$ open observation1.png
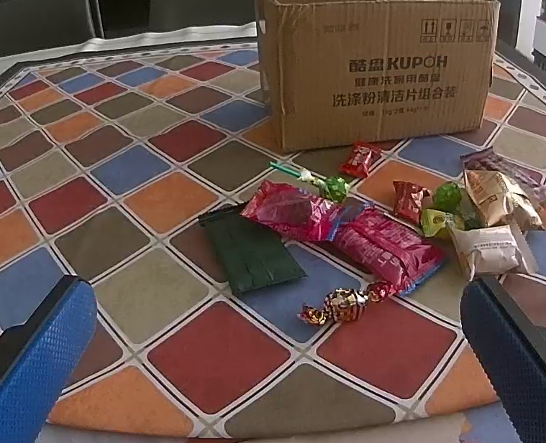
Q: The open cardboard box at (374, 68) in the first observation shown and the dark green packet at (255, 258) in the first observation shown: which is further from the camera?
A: open cardboard box
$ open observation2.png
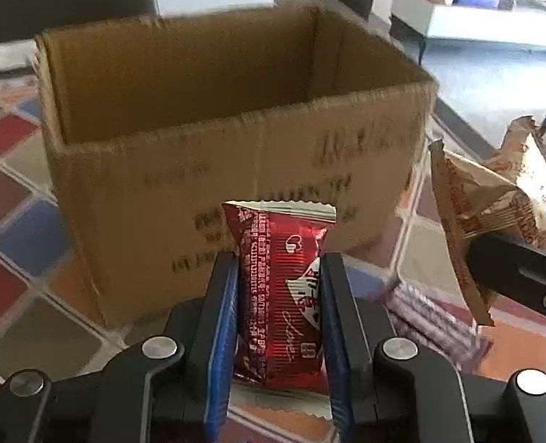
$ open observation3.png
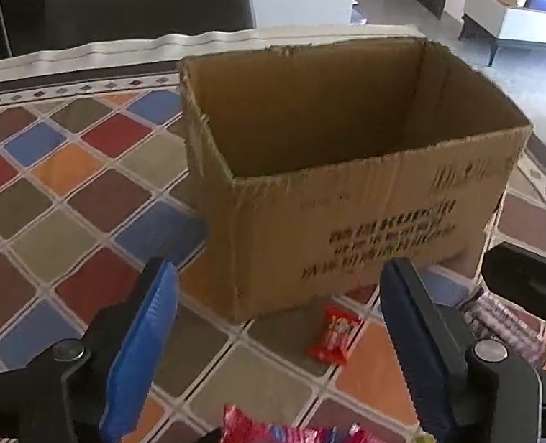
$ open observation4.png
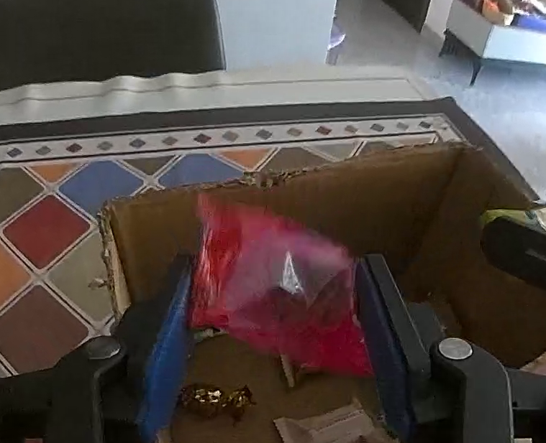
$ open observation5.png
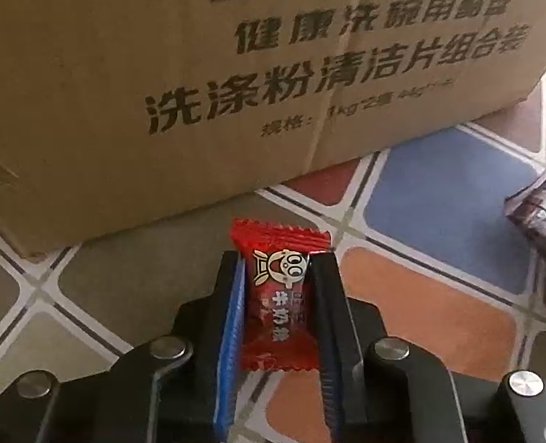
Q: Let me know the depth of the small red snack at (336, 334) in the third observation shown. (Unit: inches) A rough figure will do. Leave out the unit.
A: 13
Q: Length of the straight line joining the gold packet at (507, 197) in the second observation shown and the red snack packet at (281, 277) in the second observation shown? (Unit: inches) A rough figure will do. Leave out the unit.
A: 3
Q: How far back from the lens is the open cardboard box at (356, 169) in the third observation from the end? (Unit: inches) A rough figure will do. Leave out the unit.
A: 9
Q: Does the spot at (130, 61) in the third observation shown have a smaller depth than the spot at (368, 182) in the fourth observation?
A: No
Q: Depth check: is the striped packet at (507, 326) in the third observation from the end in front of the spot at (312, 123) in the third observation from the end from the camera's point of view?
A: Yes
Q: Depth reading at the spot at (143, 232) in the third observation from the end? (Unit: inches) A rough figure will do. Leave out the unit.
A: 16
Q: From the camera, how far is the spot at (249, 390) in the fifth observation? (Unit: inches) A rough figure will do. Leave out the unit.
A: 5
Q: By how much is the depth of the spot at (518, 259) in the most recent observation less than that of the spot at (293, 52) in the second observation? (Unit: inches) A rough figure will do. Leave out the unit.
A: 8
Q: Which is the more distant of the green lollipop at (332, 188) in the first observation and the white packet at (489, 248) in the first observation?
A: green lollipop
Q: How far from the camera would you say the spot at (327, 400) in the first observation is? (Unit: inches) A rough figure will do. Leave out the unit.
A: 9
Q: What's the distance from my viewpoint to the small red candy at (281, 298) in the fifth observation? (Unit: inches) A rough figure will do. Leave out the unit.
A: 4
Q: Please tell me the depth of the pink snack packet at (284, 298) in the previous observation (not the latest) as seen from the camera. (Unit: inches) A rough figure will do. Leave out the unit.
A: 4
